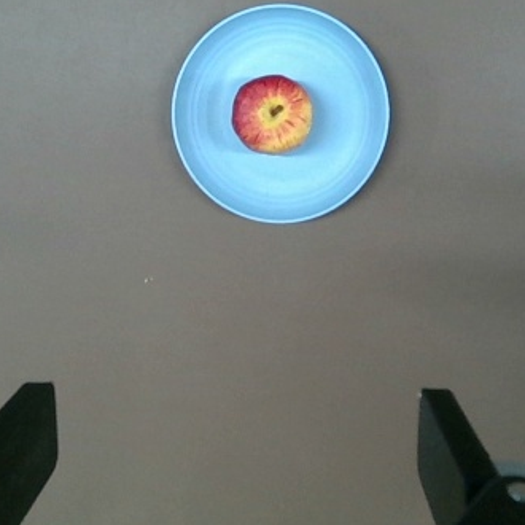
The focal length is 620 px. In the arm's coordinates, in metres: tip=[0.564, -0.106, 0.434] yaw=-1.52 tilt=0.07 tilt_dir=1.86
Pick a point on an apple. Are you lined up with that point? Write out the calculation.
Apple: pixel (274, 112)
Spot straight below the gripper: (299, 210)
Gap right in the picture ≈ -0.016 m
Gap up in the picture ≈ 0.091 m
Picture right, in the arm's axes = (cos(yaw), sin(yaw)) = (cos(-1.52), sin(-1.52)) = (0.051, -0.999)
Picture up, in the arm's axes = (-sin(yaw), cos(yaw)) = (0.999, 0.051)
Move = gap right · picture right + gap up · picture up = -0.016 · (0.051, -0.999) + 0.091 · (0.999, 0.051) = (0.090, 0.021) m
Goal = tip + move = (0.564, -0.106) + (0.090, 0.021) = (0.654, -0.085) m
Distance to move = √(0.090² + 0.021²) = 0.092 m
Lined up (within 0.02 m)? 0.092 ≥ 0.02, so no
